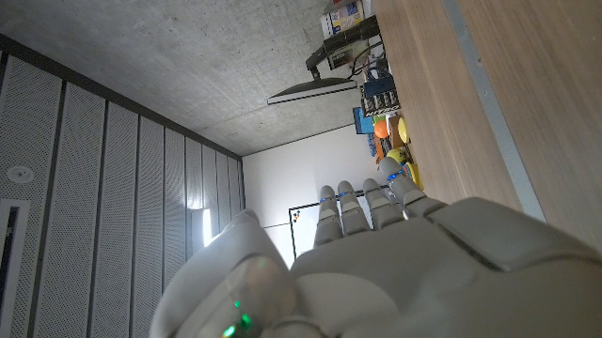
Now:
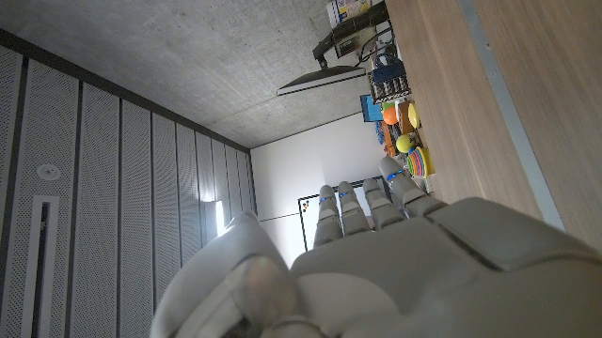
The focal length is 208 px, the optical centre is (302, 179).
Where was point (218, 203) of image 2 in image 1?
[206, 211]
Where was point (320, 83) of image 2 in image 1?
[312, 93]
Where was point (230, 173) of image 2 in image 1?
[221, 180]
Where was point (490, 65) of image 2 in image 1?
[481, 82]
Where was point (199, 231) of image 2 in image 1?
[185, 238]
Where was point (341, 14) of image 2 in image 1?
[335, 27]
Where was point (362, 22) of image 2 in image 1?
[354, 34]
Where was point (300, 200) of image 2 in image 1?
[291, 210]
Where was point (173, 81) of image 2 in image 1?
[163, 85]
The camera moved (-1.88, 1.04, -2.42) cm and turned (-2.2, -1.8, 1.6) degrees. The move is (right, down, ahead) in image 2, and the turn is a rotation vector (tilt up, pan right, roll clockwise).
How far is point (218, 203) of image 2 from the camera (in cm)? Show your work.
In image 1: (206, 211)
Lens distortion: small
Corrected for the turn = (206, 211) rotated by (2.2, 1.8, -1.6) degrees = (215, 205)
Shift in x = 215 - 218 = -3 px, too small to triangulate
Estimated depth: about 186.5 cm
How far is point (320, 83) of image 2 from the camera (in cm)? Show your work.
In image 1: (312, 93)
Lens distortion: small, but non-square pixels can throw off triangulation
Estimated depth: about 85.9 cm
